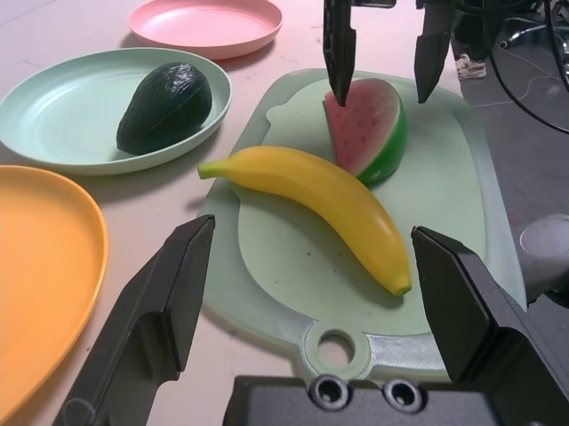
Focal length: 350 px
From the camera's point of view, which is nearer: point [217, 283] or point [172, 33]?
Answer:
The nearer one is point [217, 283].
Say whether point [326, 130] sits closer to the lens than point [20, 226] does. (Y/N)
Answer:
N
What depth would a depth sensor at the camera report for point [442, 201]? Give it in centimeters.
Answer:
It's about 27.1 cm away.
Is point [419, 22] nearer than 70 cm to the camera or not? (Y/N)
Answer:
Y
